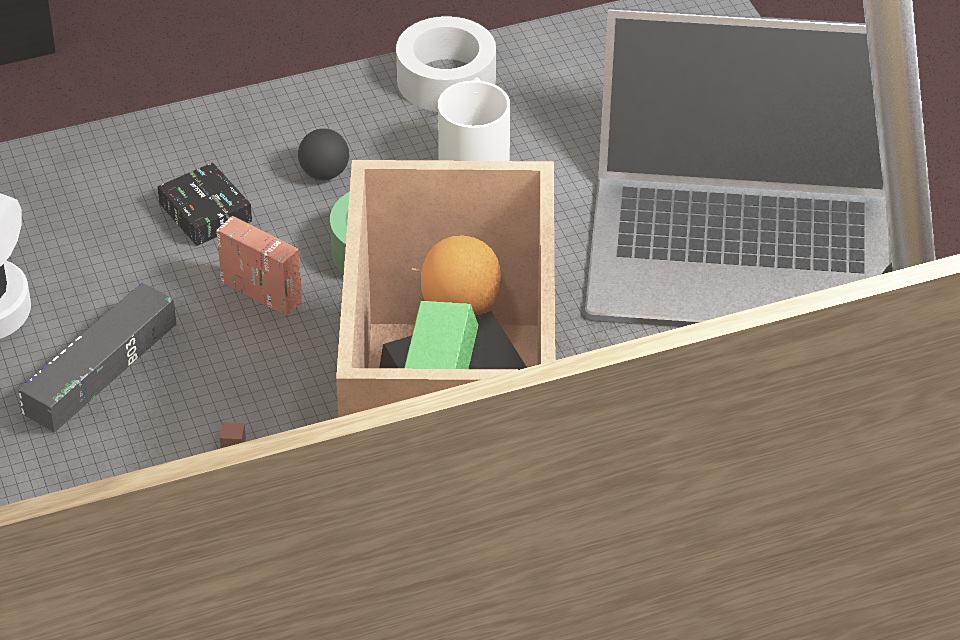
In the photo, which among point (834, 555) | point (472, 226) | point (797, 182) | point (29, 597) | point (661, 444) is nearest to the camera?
point (29, 597)

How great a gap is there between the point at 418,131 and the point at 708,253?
37.9cm

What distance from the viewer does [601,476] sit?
2.273 m

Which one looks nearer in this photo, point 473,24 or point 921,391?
point 921,391

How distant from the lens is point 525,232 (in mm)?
2711

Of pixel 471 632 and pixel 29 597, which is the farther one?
pixel 471 632

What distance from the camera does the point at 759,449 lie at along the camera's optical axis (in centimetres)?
232.4

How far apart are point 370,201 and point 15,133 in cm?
187.9

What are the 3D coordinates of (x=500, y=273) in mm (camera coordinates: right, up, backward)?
(21, 48, -2753)

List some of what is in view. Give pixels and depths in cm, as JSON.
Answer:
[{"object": "cube", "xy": [232, 434], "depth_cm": 267.1}, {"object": "ball", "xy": [323, 154], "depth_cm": 292.9}]

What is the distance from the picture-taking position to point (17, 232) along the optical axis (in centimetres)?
275.2

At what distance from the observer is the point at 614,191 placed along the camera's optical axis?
2939 millimetres

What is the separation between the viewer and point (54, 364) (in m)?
2.717

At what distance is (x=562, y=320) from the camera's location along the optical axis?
2.814 metres

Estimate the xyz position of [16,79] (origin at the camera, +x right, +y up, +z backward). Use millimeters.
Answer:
(-782, 406, -4532)

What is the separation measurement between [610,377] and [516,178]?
511 mm

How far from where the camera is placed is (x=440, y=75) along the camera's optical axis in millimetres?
3023

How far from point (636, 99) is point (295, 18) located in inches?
71.94
